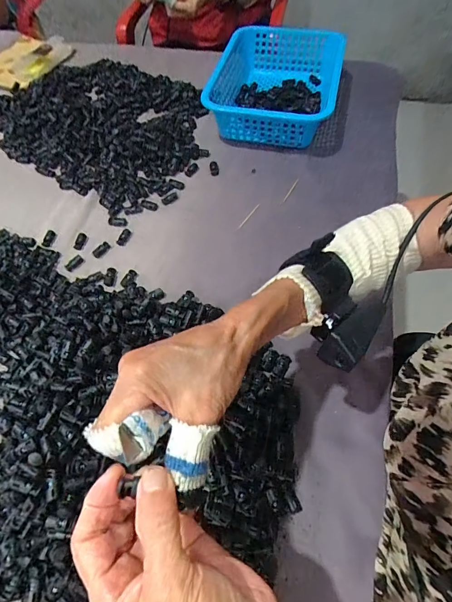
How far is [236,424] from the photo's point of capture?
0.366 metres

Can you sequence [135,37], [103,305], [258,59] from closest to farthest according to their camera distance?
[103,305]
[258,59]
[135,37]

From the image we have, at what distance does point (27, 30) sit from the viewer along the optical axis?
3.612 feet

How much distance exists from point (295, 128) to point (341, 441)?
48.9 cm

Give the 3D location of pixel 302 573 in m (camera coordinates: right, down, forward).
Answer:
(0.070, 0.250, 0.329)

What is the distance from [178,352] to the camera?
0.217 m

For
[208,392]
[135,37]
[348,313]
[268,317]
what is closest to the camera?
[208,392]

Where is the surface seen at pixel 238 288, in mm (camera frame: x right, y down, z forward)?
(17, -18, 515)

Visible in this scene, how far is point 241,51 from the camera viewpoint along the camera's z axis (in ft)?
2.422

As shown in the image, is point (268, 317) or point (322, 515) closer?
point (268, 317)

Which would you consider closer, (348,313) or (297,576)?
(348,313)

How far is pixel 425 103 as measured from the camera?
5.243 feet

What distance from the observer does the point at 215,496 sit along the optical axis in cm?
34.5

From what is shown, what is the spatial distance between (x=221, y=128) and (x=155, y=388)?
564 mm

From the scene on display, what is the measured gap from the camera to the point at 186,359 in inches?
8.45

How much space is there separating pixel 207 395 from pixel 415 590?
0.868ft

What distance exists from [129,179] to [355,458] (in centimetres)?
53.4

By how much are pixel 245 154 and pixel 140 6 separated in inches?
22.70

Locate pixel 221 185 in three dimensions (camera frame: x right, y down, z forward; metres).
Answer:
(-0.007, -0.196, 0.608)

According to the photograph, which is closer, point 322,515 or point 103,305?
point 322,515

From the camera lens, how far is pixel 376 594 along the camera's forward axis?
1.009ft

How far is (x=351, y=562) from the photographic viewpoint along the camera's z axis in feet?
1.085

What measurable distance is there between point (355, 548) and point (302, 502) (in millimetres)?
58
